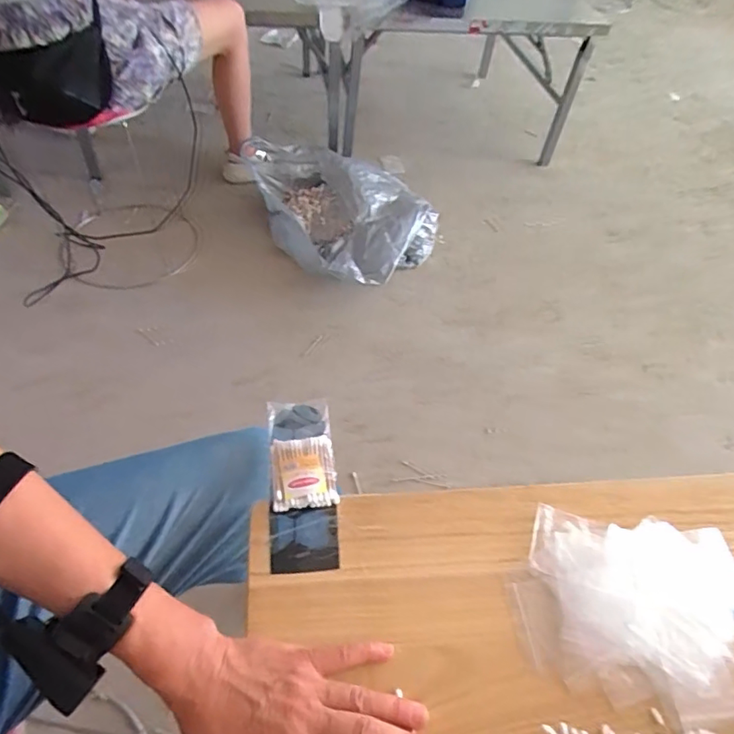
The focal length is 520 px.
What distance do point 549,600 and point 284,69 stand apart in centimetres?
231.0

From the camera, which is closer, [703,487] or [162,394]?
[703,487]

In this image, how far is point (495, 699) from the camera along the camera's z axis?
0.400 metres

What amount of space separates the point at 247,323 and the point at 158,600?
0.975 m

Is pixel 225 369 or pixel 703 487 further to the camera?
pixel 225 369

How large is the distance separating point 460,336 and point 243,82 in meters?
0.862

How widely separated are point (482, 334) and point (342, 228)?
0.483 m

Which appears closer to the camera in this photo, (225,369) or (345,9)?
(225,369)

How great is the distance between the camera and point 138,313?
1273 mm

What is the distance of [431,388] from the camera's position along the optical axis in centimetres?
122.0

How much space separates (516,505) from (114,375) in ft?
3.137

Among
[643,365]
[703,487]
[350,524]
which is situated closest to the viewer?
[350,524]

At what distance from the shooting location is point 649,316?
4.653ft

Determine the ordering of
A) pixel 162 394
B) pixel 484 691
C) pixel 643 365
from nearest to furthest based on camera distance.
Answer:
pixel 484 691 < pixel 162 394 < pixel 643 365

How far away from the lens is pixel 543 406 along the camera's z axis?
1.194m

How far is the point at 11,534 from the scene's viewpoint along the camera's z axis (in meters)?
0.327

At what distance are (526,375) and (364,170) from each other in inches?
28.74

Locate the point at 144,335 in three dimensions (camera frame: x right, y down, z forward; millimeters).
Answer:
(-526, -74, 1224)

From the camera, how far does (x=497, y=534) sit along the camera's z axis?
18.88 inches

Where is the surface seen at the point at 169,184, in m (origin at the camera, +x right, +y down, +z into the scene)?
(-0.568, -0.526, 1.490)

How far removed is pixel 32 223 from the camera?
1.412m

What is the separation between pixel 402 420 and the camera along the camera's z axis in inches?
45.60

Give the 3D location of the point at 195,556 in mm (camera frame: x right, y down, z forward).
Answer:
(-161, 178, 487)
